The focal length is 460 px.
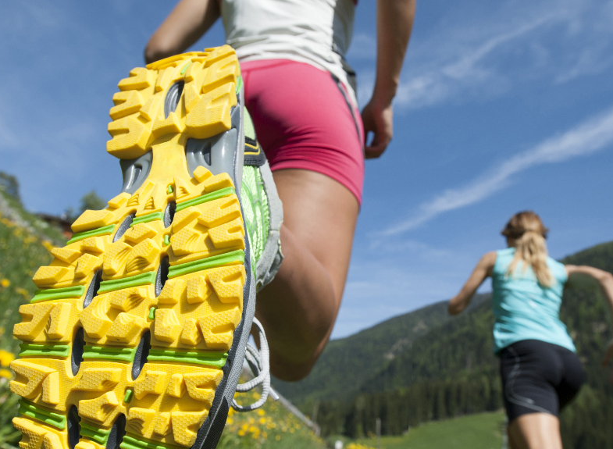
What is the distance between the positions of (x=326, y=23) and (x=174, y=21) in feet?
2.40

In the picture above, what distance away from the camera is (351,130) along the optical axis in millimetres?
1515

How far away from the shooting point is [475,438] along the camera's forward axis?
4240 cm

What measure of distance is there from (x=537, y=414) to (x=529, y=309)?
2.25 feet

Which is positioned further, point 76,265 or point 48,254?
point 48,254

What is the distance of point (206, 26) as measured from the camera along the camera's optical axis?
2.13 m

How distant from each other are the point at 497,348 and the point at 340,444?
437 centimetres

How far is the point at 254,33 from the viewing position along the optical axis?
164 cm

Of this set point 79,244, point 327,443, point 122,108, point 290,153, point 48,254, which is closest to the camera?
point 79,244

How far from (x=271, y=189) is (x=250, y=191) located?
10cm

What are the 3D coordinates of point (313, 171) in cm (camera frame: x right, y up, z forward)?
(2, 16, 140)

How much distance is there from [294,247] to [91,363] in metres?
0.47

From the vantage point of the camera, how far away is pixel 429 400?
3583 cm

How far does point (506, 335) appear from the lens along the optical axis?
2765 millimetres

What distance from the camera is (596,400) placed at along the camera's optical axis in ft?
222

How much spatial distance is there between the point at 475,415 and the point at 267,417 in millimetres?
53044

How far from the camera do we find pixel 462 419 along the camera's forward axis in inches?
1851

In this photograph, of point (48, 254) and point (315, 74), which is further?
point (48, 254)

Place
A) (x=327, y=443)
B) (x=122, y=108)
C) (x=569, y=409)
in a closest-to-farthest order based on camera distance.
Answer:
(x=122, y=108)
(x=327, y=443)
(x=569, y=409)

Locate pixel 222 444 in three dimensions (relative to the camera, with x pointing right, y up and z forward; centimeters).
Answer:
(-65, -172, 353)

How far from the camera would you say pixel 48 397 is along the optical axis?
0.76 m

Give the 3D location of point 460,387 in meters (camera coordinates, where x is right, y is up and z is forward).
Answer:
(17.00, -18.00, 48.59)

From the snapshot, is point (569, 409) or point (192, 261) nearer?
point (192, 261)
